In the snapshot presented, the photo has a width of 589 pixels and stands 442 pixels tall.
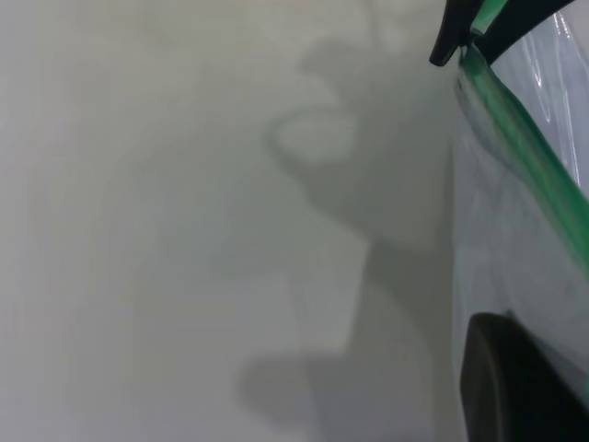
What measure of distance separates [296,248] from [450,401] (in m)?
0.114

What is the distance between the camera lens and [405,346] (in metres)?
0.302

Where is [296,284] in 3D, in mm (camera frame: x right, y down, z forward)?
(-2, 31, 313)

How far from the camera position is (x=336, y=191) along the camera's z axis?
32.7cm

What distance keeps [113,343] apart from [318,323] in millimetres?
112

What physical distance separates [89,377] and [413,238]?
0.628ft

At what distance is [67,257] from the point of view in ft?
1.059

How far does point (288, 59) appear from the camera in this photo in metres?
0.351

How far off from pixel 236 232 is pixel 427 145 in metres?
0.123

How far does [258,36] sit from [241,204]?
111 millimetres

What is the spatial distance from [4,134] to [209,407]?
0.674 ft

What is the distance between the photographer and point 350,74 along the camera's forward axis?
0.347 meters

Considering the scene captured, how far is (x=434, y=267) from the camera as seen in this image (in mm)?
312

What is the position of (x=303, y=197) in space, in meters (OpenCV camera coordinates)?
(0.001, -0.018, 0.327)

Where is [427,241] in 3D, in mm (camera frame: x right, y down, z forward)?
(71, 8, 316)

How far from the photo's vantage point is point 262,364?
0.302m

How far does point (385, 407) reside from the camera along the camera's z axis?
29.2cm

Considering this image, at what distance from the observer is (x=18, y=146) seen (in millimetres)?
342
